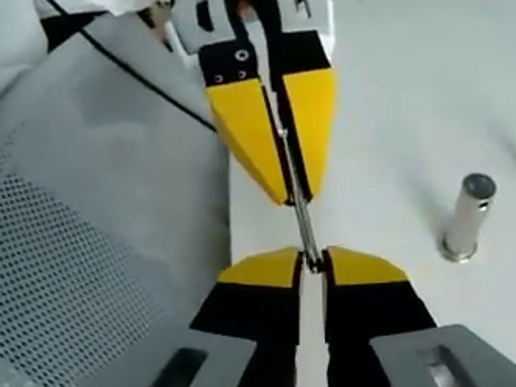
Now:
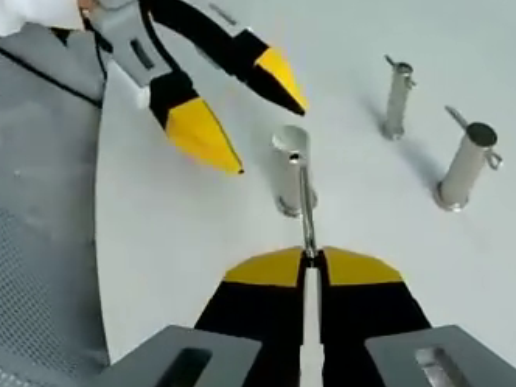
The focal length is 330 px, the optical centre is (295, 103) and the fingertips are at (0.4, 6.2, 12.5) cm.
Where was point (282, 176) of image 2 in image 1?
[457, 221]
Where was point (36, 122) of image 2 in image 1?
[156, 142]
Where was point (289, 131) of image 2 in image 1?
[479, 180]
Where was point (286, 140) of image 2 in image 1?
[477, 189]
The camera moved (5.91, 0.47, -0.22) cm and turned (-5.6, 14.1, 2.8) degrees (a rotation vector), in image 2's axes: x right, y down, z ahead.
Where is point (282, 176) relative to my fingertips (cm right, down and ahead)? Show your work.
In image 1: (457, 221)
Lens distortion: too large to triangulate
Depth by eye ≈ 18.6 cm
Right of the camera = (x − centre x) × depth ÷ focal length = (282 − 295) × 18.6 ÷ 330 = -0.7 cm
Down from the camera = (y − centre y) × depth ÷ focal length = (176 − 103) × 18.6 ÷ 330 = 4.1 cm
Offset = (right, down, depth) − fingertips = (-0.7, 4.1, 18.6) − (0.4, 6.2, 12.5) = (-1.1, -2.1, 6.1) cm
Between the fingers? no
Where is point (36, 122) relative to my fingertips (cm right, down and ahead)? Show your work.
In image 1: (156, 142)
Lens distortion: too large to triangulate
Depth by eye ≈ 23.2 cm
Right of the camera ≈ -23.6 cm
Down from the camera ≈ 1.7 cm
Offset = (right, down, depth) − fingertips = (-23.6, 1.7, 23.2) − (0.4, 6.2, 12.5) = (-24.0, -4.5, 10.7) cm
Between the fingers? no
